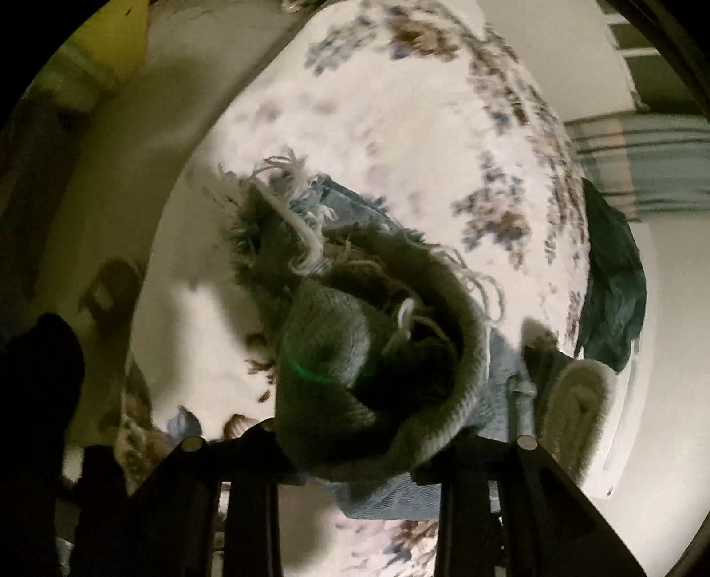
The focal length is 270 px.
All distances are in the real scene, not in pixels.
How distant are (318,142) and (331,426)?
24.9 centimetres

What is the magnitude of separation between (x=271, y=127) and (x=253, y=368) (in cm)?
21.6

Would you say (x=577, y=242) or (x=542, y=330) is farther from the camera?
(x=577, y=242)

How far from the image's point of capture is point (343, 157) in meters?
0.246

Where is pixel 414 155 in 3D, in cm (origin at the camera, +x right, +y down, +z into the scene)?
(7.1, -17.5, 29.0)

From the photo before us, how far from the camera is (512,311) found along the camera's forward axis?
1.314 feet

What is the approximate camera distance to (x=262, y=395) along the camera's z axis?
217 mm

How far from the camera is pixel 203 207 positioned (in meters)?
0.182

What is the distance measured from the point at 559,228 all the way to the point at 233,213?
2.488ft

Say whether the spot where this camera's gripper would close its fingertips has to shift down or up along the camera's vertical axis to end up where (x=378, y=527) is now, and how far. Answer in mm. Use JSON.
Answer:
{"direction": "down", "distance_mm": 279}

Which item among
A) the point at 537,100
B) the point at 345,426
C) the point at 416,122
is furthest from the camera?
the point at 537,100

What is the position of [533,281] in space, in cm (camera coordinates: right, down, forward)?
(35.1, -3.8, 45.2)

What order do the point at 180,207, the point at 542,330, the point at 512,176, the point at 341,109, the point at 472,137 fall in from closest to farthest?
1. the point at 180,207
2. the point at 341,109
3. the point at 472,137
4. the point at 512,176
5. the point at 542,330

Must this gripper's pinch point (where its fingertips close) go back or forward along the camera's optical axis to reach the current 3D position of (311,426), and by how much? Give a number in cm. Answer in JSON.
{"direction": "back", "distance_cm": 5.7}

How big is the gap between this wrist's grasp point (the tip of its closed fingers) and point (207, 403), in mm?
151

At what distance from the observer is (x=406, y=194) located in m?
0.285

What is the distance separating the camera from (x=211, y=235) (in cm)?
18.8

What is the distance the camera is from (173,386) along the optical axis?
17.6cm

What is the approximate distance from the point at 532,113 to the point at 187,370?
0.937 meters

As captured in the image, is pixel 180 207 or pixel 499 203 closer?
pixel 180 207

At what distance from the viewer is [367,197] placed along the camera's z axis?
26.1 centimetres

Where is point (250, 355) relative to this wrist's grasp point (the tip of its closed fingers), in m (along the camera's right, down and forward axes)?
(-0.087, 0.011, 0.081)

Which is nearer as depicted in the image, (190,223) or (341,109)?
(190,223)

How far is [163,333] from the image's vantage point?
0.171 metres

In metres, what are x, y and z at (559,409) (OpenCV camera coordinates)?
(0.342, 0.182, 0.332)

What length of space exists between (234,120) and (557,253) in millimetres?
725

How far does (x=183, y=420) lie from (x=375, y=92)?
401mm
